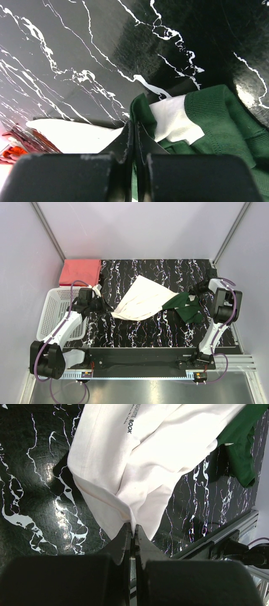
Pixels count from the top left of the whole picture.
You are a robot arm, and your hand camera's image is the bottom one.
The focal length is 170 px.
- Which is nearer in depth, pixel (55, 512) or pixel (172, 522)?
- Pixel (55, 512).
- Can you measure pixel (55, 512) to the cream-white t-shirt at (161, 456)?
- 17.4 cm.
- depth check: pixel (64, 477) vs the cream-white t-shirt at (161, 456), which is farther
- The cream-white t-shirt at (161, 456).
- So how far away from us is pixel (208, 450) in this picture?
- 34.8 cm.
